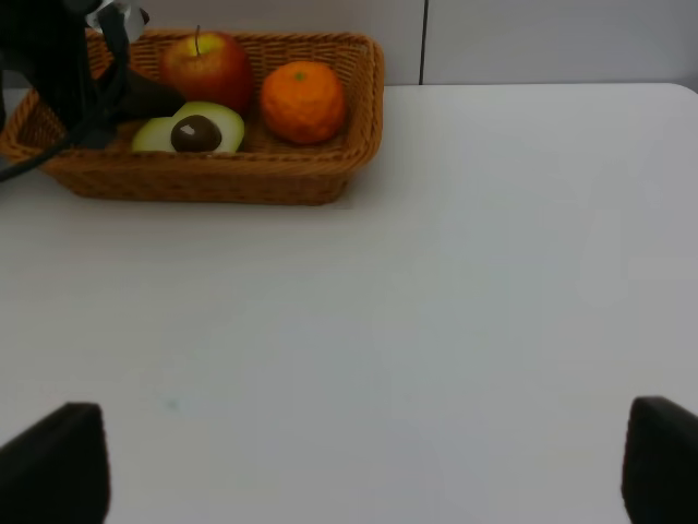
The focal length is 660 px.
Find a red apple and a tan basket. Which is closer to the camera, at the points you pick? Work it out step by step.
Red apple: at (207, 66), depth ≈ 56.7 cm
Tan basket: at (273, 171), depth ≈ 50.2 cm
Compare the depths: 50.2 < 56.7
Closer to the camera: tan basket
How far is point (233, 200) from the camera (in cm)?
55.8
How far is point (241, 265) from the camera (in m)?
0.52
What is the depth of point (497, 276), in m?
0.51
